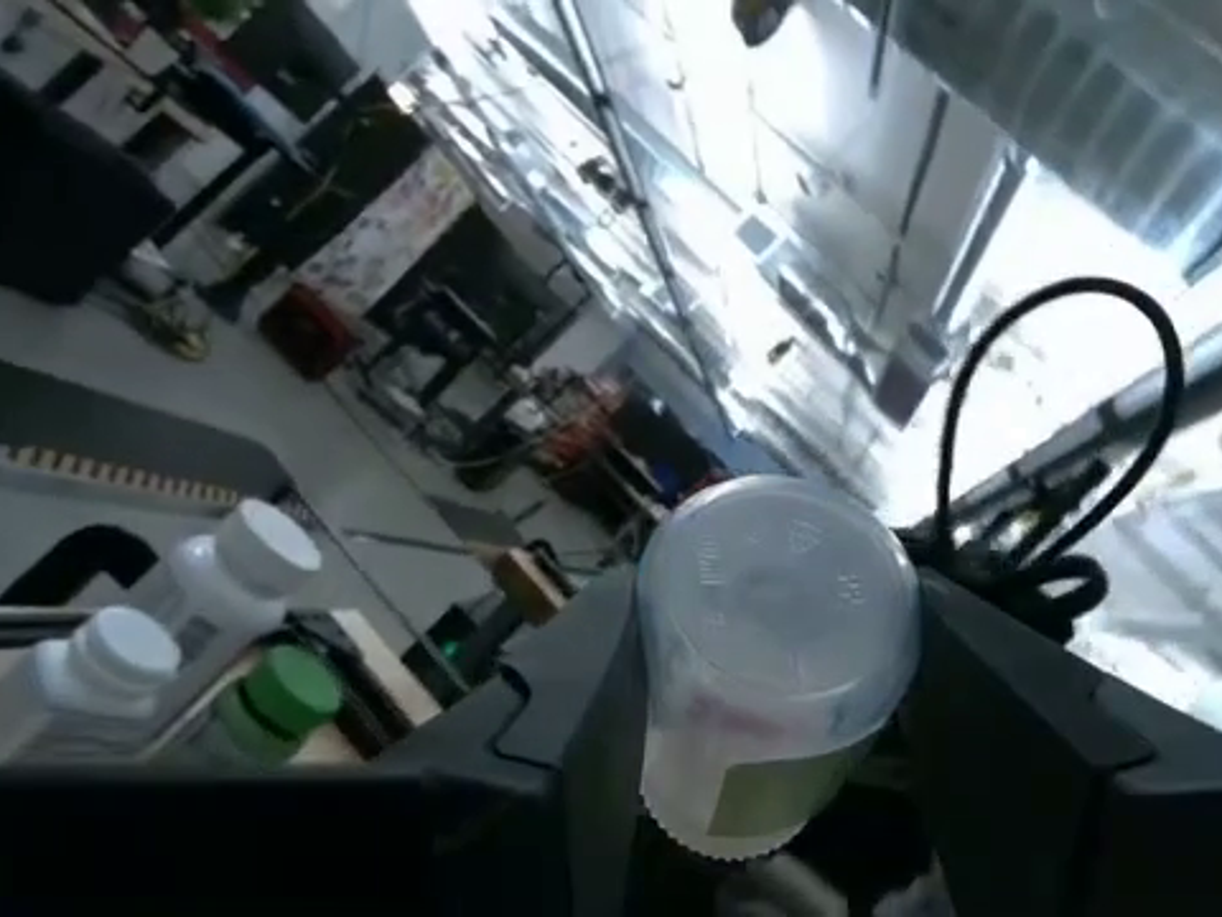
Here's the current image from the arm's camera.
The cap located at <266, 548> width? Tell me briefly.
I'd say 0.047 m.

